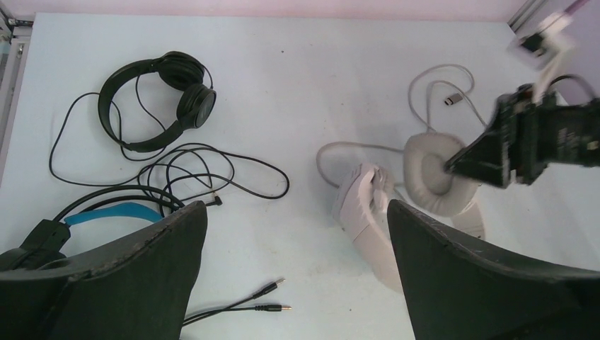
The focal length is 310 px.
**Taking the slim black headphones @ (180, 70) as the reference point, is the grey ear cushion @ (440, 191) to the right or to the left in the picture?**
Right.

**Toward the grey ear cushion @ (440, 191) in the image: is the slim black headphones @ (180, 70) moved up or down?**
Down.

